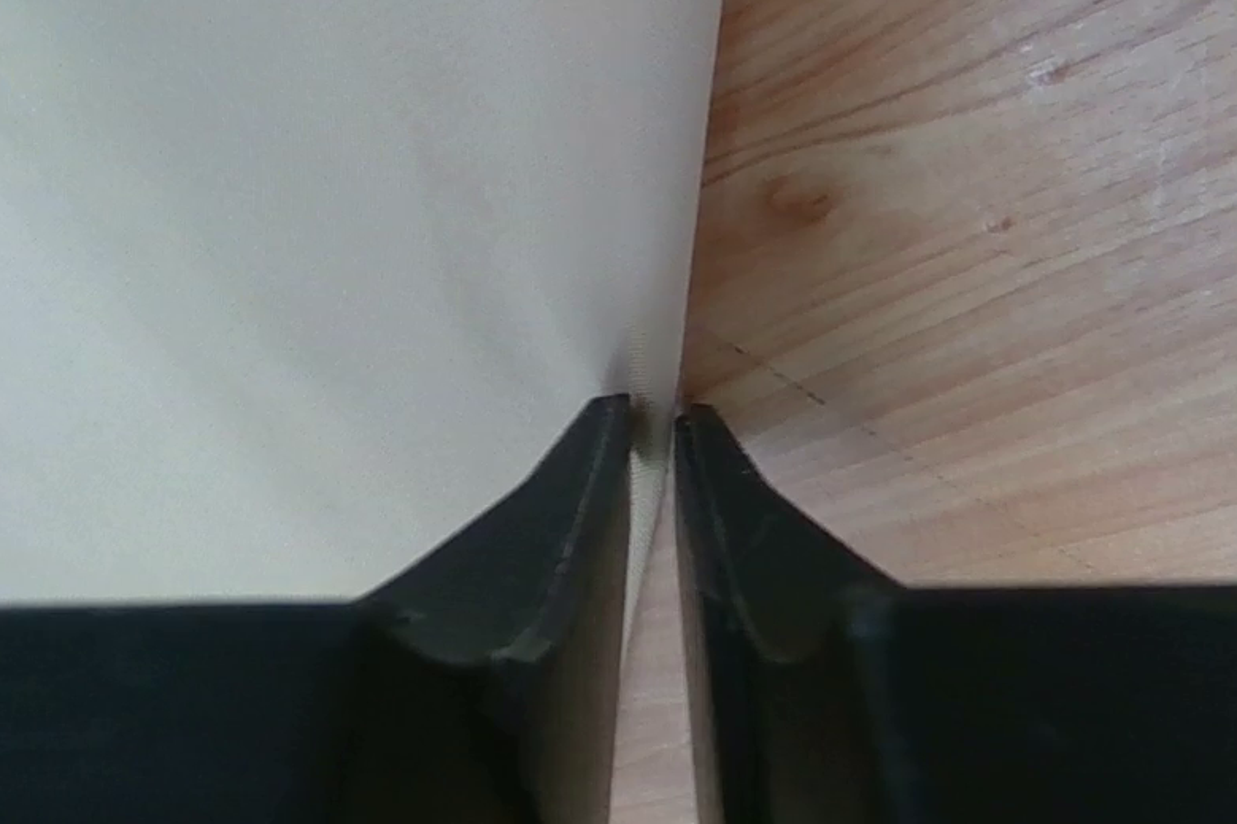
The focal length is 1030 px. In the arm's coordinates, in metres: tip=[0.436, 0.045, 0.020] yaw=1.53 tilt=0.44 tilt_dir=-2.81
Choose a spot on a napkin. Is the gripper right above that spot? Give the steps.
Napkin: at (134, 94)
Spot straight below the gripper: (658, 411)
Gap right in the picture ≈ -0.072 m
Gap up in the picture ≈ 0.046 m
Picture right, in the arm's axes = (cos(yaw), sin(yaw)) = (cos(1.53), sin(1.53)) = (0.041, 0.999)
Picture up, in the arm's axes = (-sin(yaw), cos(yaw)) = (-0.999, 0.041)
Move = gap right × picture right + gap up × picture up = -0.072 × (0.041, 0.999) + 0.046 × (-0.999, 0.041) = (-0.049, -0.070) m
New position = tip + move = (0.436, 0.045) + (-0.049, -0.070) = (0.387, -0.025) m
Distance to move = √((-0.049)² + (-0.070)²) = 0.085 m
Lined up (within 0.02 m)? 0.085 ≥ 0.02, so no
